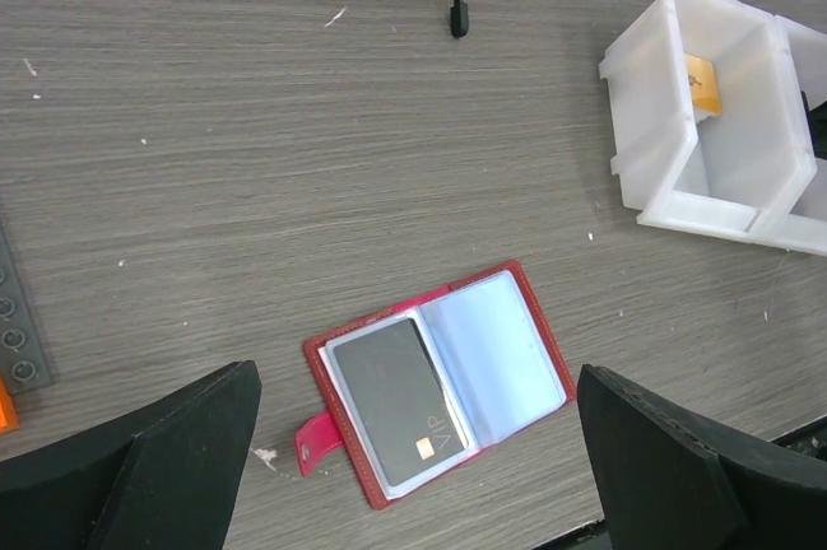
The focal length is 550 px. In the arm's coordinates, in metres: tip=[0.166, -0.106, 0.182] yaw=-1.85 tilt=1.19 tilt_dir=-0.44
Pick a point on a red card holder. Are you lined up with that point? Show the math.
Red card holder: pixel (326, 433)
Spot straight below the gripper: (305, 421)
Offset right in the image ≈ 0.013 m
Offset up in the image ≈ -0.006 m
Image right, in the arm's axes = (cos(yaw), sin(yaw)) = (cos(-1.85), sin(-1.85)) = (-0.276, -0.961)
Image up, in the arm's axes = (-sin(yaw), cos(yaw)) = (0.961, -0.276)
Move = offset right * image right + offset up * image up = 0.013 * (-0.276, -0.961) + (-0.006) * (0.961, -0.276) = (-0.009, -0.011) m
Goal = tip + move = (0.166, -0.106) + (-0.009, -0.011) = (0.157, -0.117) m
Distance to move = sqrt((-0.009)^2 + (-0.011)^2) = 0.014 m
Lined up (within 0.02 m)? 0.014 < 0.02, so yes
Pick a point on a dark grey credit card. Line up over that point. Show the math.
Dark grey credit card: pixel (388, 369)
Spot straight below the gripper: (305, 421)
Offset right in the image ≈ 0.046 m
Offset up in the image ≈ 0.032 m
Image right, in the arm's axes = (cos(yaw), sin(yaw)) = (cos(-1.85), sin(-1.85)) = (-0.276, -0.961)
Image up, in the arm's axes = (-sin(yaw), cos(yaw)) = (0.961, -0.276)
Move = offset right * image right + offset up * image up = 0.046 * (-0.276, -0.961) + 0.032 * (0.961, -0.276) = (0.018, -0.053) m
Goal = tip + move = (0.166, -0.106) + (0.018, -0.053) = (0.184, -0.159) m
Distance to move = sqrt(0.018^2 + (-0.053)^2) = 0.056 m
Lined up before the move (within 0.02 m)? 0.056 >= 0.02, so no
